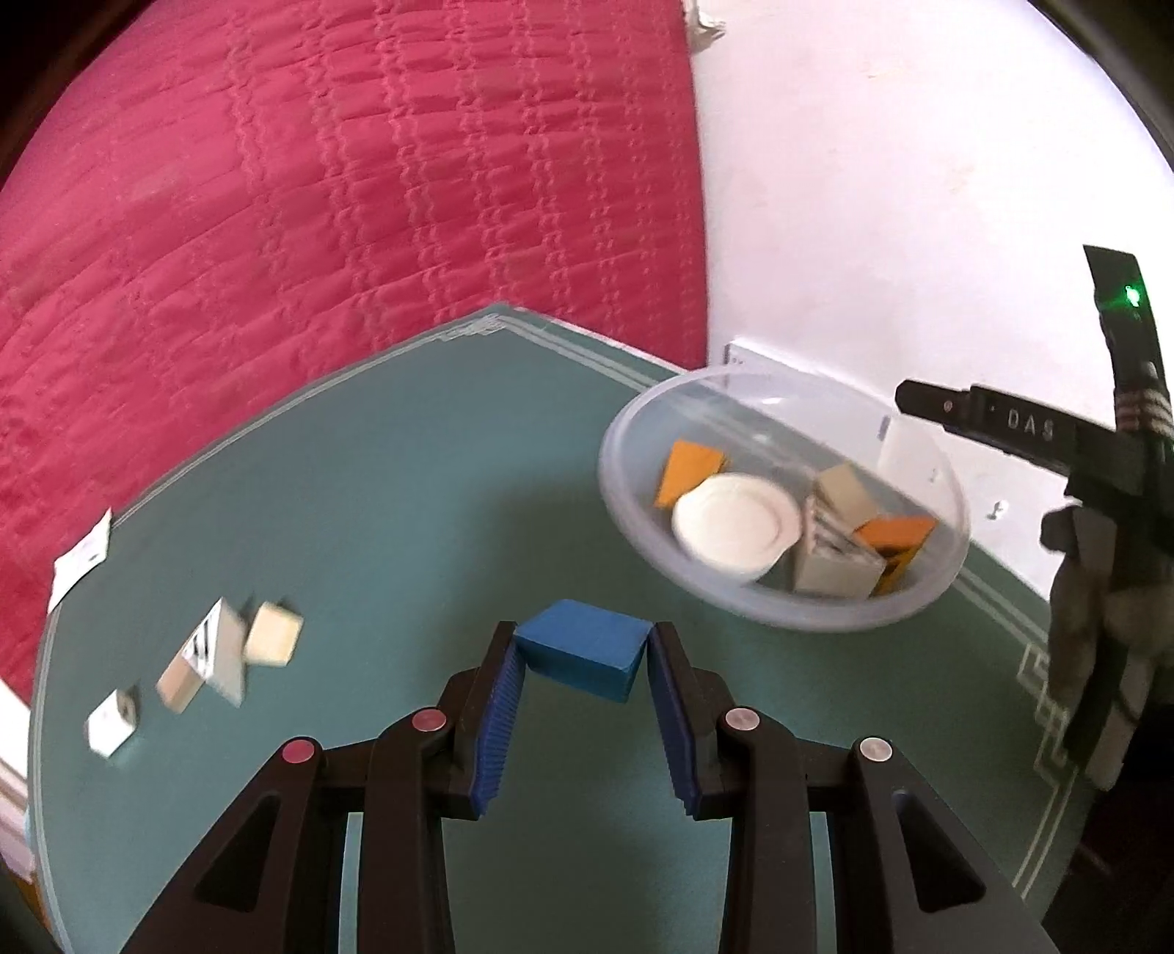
Given the red quilted bedspread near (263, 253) and the small blue block, return the one farther from the camera.

the red quilted bedspread

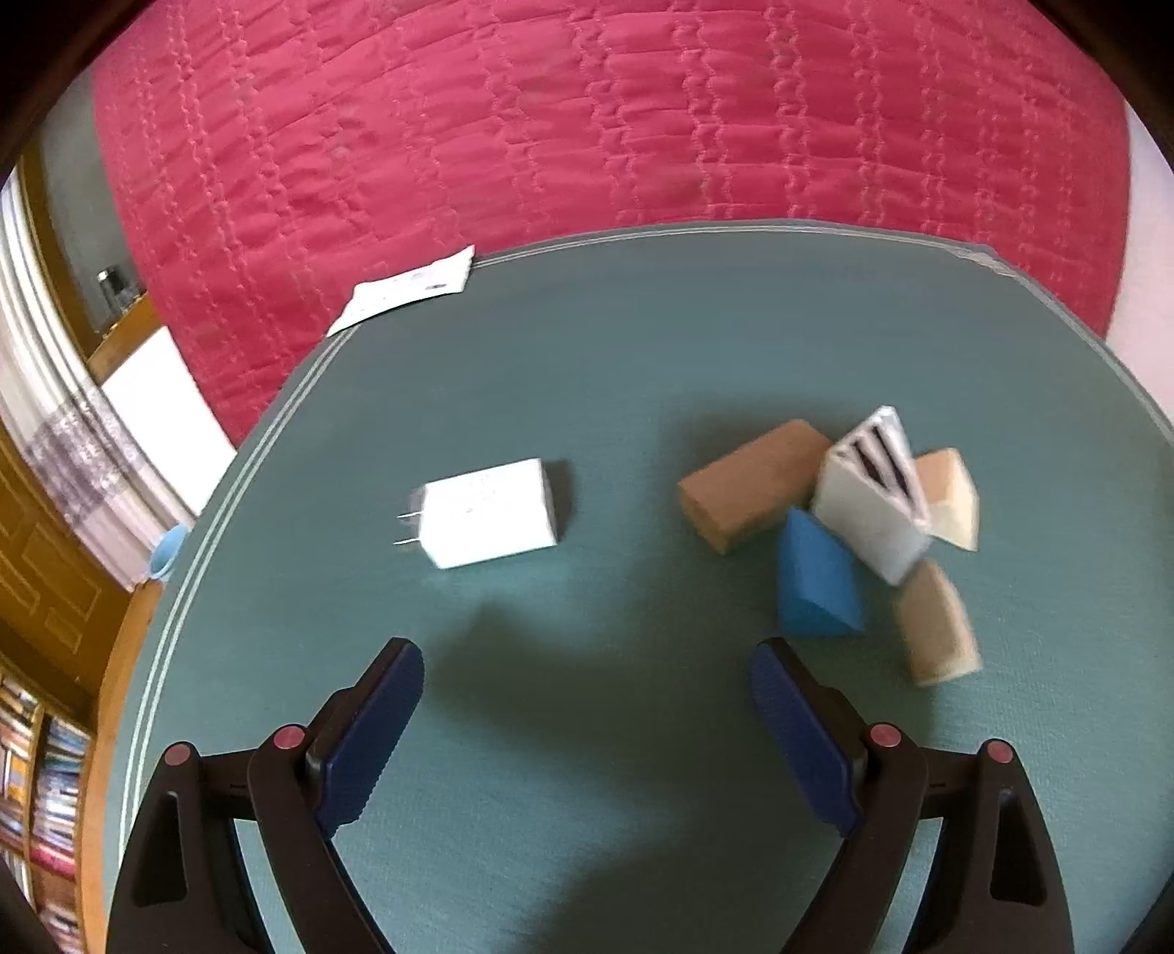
Given the small white box near (483, 514) and the blue block near (817, 577), return the one farther from the camera.

the small white box

